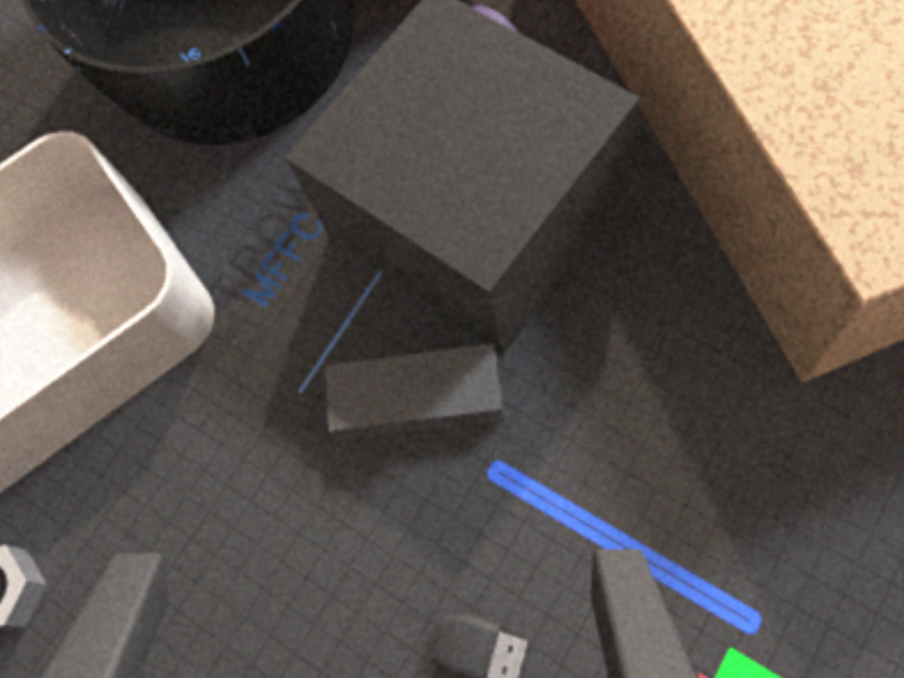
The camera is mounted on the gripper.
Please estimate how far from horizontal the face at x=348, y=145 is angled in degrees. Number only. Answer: 0
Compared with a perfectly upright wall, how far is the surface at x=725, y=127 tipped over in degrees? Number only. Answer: 0
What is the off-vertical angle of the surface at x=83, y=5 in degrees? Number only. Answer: 9
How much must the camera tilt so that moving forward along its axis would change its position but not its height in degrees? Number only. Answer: 70
